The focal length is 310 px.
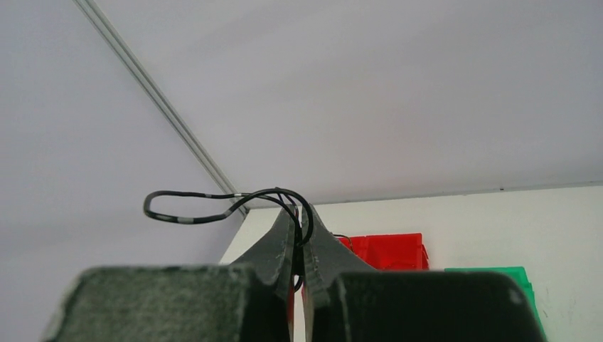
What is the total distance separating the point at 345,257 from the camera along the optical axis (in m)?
0.08

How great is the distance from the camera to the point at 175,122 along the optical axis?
93.3 cm

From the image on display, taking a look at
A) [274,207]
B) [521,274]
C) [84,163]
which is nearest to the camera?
[521,274]

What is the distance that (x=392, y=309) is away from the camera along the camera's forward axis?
3.0 centimetres

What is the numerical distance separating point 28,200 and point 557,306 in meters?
1.01

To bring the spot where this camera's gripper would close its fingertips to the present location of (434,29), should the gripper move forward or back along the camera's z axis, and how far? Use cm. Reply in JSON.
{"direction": "forward", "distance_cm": 40.2}

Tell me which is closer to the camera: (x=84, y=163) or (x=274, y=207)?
(x=84, y=163)

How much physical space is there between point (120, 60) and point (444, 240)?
0.93m

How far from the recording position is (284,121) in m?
0.81

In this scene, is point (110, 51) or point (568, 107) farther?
point (110, 51)

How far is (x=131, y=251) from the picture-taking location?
79.6 cm

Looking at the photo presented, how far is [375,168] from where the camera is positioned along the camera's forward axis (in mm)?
814

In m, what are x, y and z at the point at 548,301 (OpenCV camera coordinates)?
(0.416, 0.222, 0.499)

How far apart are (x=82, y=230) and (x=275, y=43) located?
2.029ft

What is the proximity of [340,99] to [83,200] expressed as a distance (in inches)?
25.57

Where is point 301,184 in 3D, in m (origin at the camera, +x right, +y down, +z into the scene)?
(0.006, 0.048, 0.955)

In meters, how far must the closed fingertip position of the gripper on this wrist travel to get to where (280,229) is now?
0.04

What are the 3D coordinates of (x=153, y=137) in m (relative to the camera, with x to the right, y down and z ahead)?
(-0.422, -0.092, 0.879)

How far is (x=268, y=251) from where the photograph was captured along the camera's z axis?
0.09 meters

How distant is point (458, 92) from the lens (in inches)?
24.08

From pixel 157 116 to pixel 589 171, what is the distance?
106.9 cm

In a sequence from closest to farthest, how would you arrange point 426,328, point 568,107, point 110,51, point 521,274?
point 426,328 → point 521,274 → point 568,107 → point 110,51

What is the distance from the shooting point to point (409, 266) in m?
0.65

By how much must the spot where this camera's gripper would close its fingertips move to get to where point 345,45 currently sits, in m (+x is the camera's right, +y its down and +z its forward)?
(0.096, -0.270, 0.474)

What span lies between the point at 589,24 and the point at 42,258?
3.595 feet

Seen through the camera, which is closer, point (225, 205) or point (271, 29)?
point (271, 29)

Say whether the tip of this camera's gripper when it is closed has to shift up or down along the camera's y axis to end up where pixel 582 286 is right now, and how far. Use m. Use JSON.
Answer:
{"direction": "down", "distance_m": 0.178}
